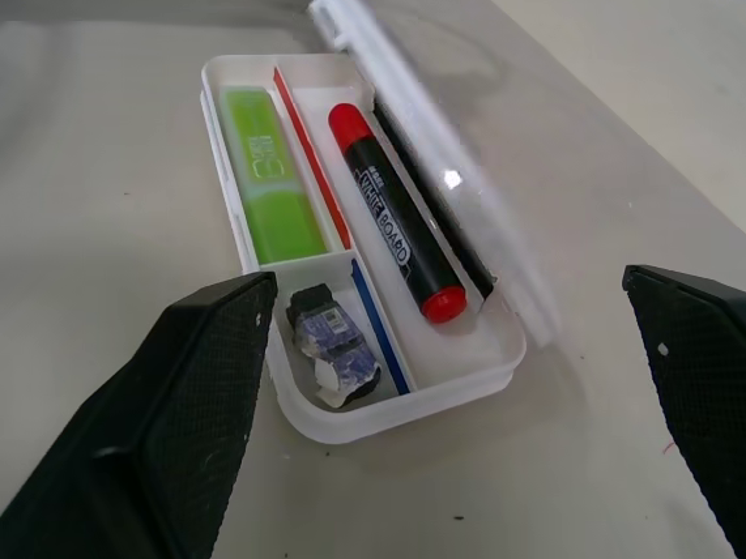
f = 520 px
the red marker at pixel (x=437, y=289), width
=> Close to 1.7 cm.
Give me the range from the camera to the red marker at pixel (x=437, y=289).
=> The camera is 19.0 cm from the red marker at pixel (x=437, y=289).
